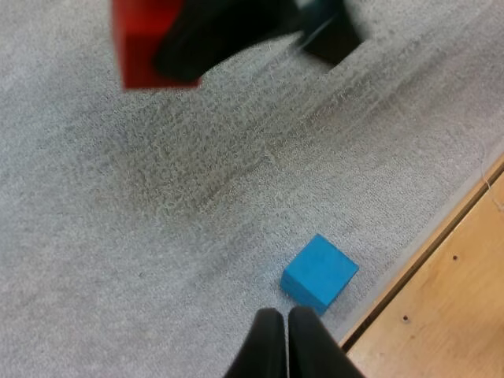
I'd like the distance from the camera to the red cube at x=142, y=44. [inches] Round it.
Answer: Approximately 8 inches.
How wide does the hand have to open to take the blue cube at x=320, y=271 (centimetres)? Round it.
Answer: Approximately 4 centimetres.
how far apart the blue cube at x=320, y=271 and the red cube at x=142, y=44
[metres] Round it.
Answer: Approximately 0.20 metres.
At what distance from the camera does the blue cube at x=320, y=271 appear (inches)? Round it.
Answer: Approximately 13 inches.
